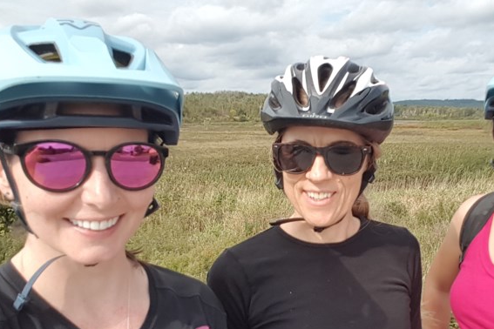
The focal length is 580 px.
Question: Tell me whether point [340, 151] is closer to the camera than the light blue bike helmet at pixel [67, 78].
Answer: no

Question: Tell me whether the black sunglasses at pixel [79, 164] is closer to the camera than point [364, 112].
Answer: yes

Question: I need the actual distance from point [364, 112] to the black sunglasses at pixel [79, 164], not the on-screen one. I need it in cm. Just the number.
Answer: 42.6

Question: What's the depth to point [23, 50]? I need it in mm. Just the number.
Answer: 582

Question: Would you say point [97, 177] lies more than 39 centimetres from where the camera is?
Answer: yes

